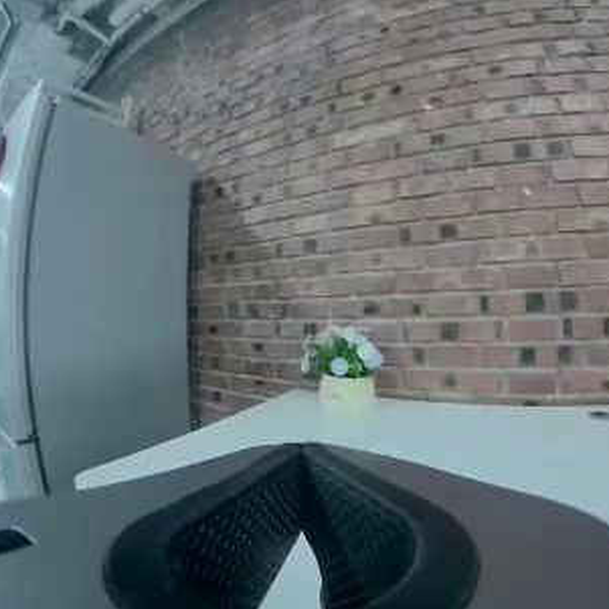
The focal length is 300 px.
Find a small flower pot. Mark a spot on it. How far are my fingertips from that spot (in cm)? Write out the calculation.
Where the fingertips would meet: at (296, 434), depth ~ 10.7 cm
Small flower pot: at (340, 395), depth ~ 62.0 cm
Ahead = object depth - fingertip depth = 62.0 - 10.7 = 51.3 cm
Right of the fingertips ~ 6.0 cm
Down from the fingertips ~ 16.8 cm
Distance = sqrt(ahead**2 + right**2 + down**2) = sqrt(51.3**2 + 6.0**2 + 16.8**2) = 54.3 cm
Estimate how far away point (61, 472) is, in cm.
53.2
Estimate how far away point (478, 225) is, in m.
0.639
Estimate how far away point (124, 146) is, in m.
0.716
